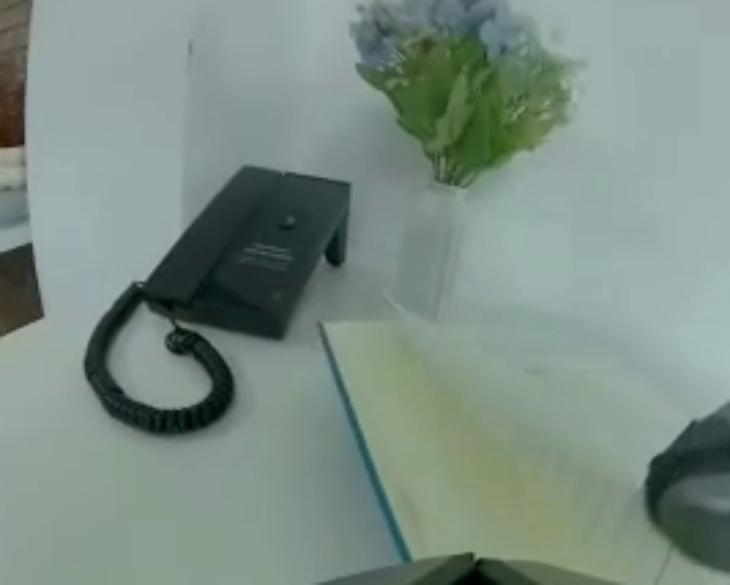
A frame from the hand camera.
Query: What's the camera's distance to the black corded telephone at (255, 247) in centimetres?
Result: 36.5
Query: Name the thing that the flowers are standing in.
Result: A clear vase
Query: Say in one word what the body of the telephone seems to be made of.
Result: Plastic
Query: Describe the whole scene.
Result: A black telephone with a coiled cord sits on a white surface, near a clear vase of bluish flowers with green leaves. In front of the vase lies what looks like an open book or folder with pale pages and a blue edge. A dark, rounded object is partly visible at the right, and part of what seems to be the gripper shows at the bottom.
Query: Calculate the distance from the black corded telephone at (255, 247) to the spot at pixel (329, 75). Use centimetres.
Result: 28.8
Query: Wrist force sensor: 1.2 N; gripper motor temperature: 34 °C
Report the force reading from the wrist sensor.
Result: The wrist force sensor reads 1.2 N.
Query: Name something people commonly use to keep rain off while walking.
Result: An umbrella
